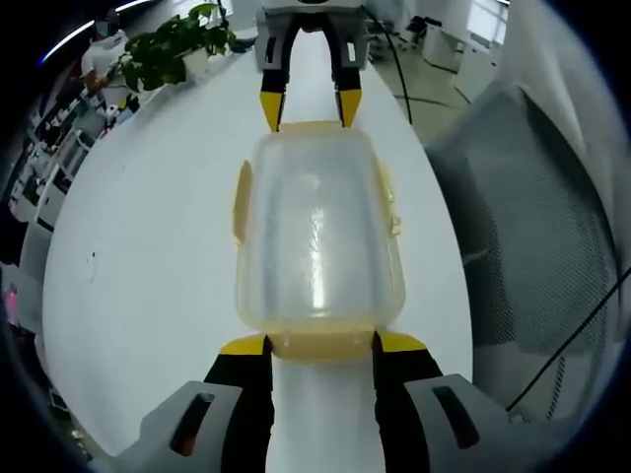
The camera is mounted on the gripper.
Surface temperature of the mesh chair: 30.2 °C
Operator: The surface at (193,184) vs the surface at (399,318), which is nearer the lens?
Robot: the surface at (399,318)
Operator: From this vantage point, how far off is the white desk @ (157,266)?
Robot: 20.5 cm
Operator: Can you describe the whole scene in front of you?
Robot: A translucent container with yellowish clips sits on a white table, with a black, grey and yellow gripper at its near end and another at its far end. A leafy green plant stands towards the far left of the table, and a grey mesh chair is on the right. Behind them is a cluttered room that looks like an office or a lab.
Operator: How far is the surface at (225,254) from the surface at (490,258)?
Robot: 30.9 cm
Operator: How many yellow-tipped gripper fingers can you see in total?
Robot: There are four yellow-tipped gripper fingers in view.
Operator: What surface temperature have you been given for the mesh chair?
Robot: The mesh chair's surface temperature is given as 30.2 °C.
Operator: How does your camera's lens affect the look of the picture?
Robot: The wide-angle view looks curved and distorted, with dark corners.
